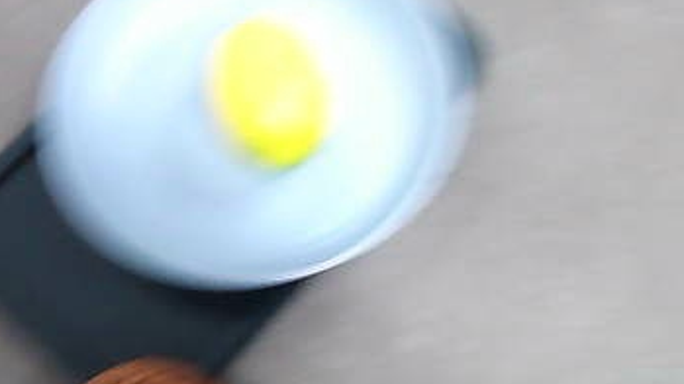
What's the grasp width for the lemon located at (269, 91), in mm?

54 millimeters.

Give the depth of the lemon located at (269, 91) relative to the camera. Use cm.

41.0 centimeters.

